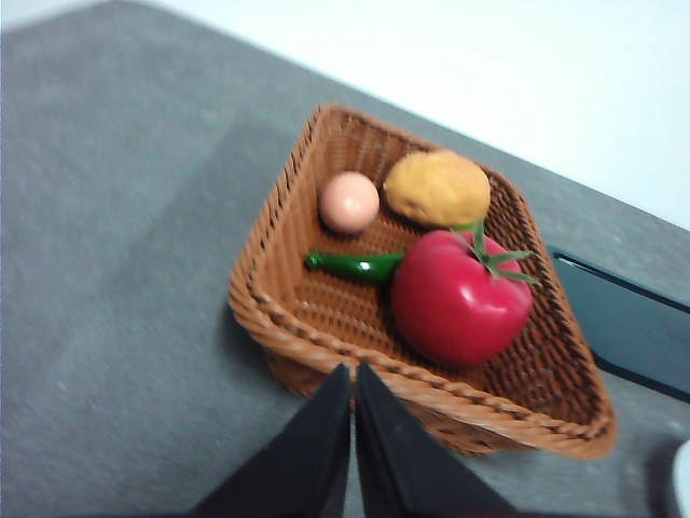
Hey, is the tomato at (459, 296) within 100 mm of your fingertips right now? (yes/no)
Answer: No.
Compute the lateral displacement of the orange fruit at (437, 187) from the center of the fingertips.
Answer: 64 mm to the right.
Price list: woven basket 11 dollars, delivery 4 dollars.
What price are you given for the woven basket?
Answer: The woven basket costs 11 dollars.
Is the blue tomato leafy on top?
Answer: It has leaves, but it's red.
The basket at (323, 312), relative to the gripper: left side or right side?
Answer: Left.
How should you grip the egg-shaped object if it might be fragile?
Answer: Gently, with light, even pressure
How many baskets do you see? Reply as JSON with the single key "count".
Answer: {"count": 1}
